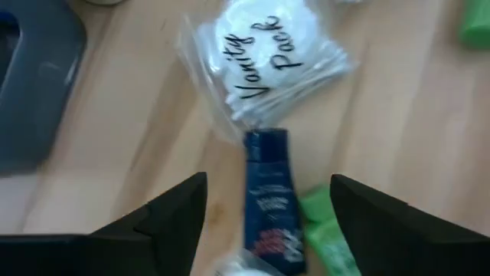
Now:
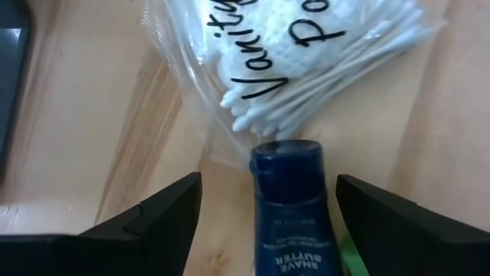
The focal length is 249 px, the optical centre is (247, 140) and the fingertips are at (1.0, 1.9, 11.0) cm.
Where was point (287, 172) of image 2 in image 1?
[268, 143]
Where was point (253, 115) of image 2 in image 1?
[246, 109]
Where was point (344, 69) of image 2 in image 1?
[302, 85]
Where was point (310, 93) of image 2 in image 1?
[282, 98]
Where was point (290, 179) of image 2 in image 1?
[269, 146]
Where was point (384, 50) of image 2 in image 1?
[325, 76]
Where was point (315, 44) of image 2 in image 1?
[286, 69]
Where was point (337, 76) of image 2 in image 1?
[298, 89]
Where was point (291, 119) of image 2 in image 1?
[269, 114]
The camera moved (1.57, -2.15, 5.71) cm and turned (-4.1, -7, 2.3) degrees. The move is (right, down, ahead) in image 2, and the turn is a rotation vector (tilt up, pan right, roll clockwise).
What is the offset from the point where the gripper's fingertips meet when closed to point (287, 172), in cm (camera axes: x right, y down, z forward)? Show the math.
Same point in image 1: (268, 143)
Lens distortion: small
Corrected for the turn = (268, 143) rotated by (4.1, 7, -2.3) degrees = (299, 124)
Disparity in y = 124 - 172 = -48 px
Pixels from centre = 124 - 140 = -16 px
Depth = (focal length * move down - pixels from centre * move ahead) / disparity = (249 * (-2.15) - (-16) * 5.71) / (-48) = (-535.35 - (-91.36)) / (-48) = -443.99 / (-48) = 9.2 cm
Right of the camera = (x - centre x) * depth / focal length = (287 - 247) * 9.2 / 249 = 1.5 cm
Down from the camera = (y - centre y) * depth / focal length = (172 - 140) * 9.2 / 249 = 1.2 cm
From the fingertips = (right, down, depth) - fingertips = (1.5, 1.2, 9.2) - (1.0, 1.9, 11.0) = (0.5, -0.7, -1.8) cm
Between the fingers? maybe
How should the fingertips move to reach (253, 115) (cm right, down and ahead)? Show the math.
Same point in image 1: (246, 109)
Lens distortion: small
Corrected for the turn = (246, 109) rotated by (4.1, 7, -2.3) degrees = (275, 90)
Disparity in y = 90 - 115 = -25 px
Pixels from centre = 90 - 140 = -50 px
Depth = (focal length * move down - pixels from centre * move ahead) / disparity = (249 * (-2.15) - (-50) * 5.71) / (-25) = (-535.35 - (-285.5)) / (-25) = -249.85 / (-25) = 10.0 cm
Right of the camera = (x - centre x) * depth / focal length = (253 - 247) * 10.0 / 249 = 0.2 cm
Down from the camera = (y - centre y) * depth / focal length = (115 - 140) * 10.0 / 249 = -1.0 cm
From the fingertips = (right, down, depth) - fingertips = (0.2, -1.0, 10.0) - (1.0, 1.9, 11.0) = (-0.8, -2.9, -1.0) cm
Between the fingers? no
